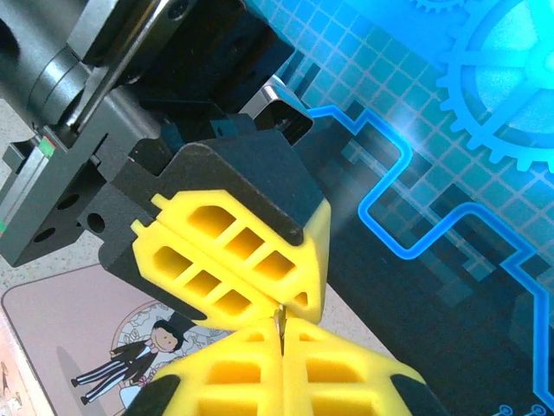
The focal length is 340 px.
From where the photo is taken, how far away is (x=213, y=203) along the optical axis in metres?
0.09

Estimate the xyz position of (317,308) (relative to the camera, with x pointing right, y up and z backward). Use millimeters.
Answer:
(12, -30, -106)

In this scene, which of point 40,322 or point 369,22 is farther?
point 369,22

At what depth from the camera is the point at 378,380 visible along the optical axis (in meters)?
0.06

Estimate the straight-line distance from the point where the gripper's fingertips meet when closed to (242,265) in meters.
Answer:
0.02

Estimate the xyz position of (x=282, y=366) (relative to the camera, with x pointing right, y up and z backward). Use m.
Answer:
(0.001, -0.031, -0.067)

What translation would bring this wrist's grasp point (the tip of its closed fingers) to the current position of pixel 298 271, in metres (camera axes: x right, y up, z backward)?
(0.004, 0.017, -0.005)

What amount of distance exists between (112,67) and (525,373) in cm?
65.7

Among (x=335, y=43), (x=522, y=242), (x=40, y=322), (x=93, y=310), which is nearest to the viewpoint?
(x=40, y=322)

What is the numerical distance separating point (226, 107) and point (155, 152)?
0.05 m

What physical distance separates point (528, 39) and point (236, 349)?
1.896 feet

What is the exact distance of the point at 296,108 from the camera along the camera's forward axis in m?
0.17

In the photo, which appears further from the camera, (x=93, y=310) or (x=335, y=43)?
(x=335, y=43)

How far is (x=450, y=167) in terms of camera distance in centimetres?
52.8

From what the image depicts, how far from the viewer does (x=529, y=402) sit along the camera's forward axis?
0.51 m

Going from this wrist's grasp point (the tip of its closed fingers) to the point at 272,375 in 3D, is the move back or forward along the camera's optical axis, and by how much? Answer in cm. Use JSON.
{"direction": "back", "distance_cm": 2.9}

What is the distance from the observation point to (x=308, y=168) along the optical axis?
26.02 inches

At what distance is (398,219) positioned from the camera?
1.906ft

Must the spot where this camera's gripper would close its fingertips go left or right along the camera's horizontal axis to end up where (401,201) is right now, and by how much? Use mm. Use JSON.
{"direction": "right", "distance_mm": 208}

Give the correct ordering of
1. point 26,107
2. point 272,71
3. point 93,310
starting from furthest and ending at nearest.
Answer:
point 93,310 → point 272,71 → point 26,107

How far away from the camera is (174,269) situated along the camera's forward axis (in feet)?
0.33

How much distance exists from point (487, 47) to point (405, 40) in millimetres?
118

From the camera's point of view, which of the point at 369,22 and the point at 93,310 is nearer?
the point at 93,310

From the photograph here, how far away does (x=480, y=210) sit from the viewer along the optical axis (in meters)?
0.51

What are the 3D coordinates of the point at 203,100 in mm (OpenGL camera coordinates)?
(-24, 36, -111)

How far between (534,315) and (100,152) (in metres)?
0.61

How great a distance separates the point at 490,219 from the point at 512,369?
0.23 m
